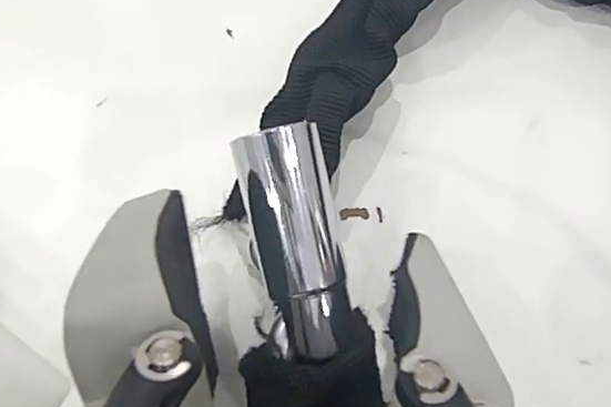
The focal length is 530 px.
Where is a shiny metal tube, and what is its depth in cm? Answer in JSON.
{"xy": [285, 186], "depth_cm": 11.0}
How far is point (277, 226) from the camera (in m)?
0.110
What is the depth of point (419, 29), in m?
0.164
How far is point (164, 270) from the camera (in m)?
0.096
